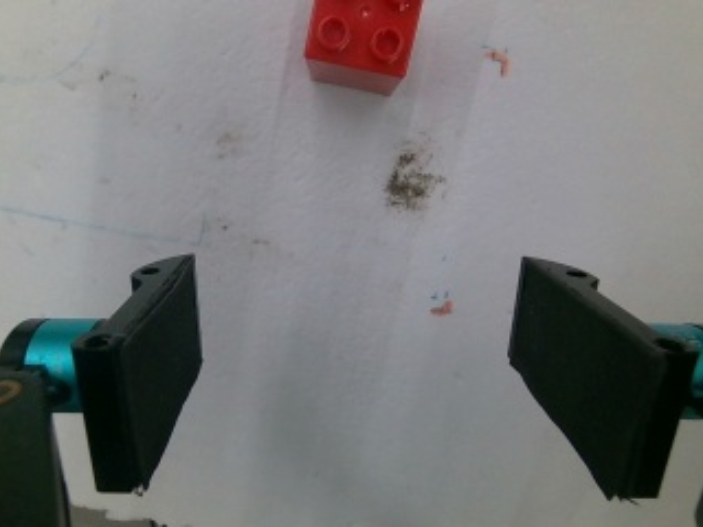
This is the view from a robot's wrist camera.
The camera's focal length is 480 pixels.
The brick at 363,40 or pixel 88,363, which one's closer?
pixel 88,363

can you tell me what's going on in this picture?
an open gripper with two black jaws is over a marked-up white surface, with a red toy brick near the top edge.

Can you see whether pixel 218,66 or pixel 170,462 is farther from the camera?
pixel 170,462

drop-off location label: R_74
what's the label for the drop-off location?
it's R_74

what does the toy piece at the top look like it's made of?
it looks like it's made of plastic.

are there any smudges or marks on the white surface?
yes, there are several marks and a dark speckled smudge on it.

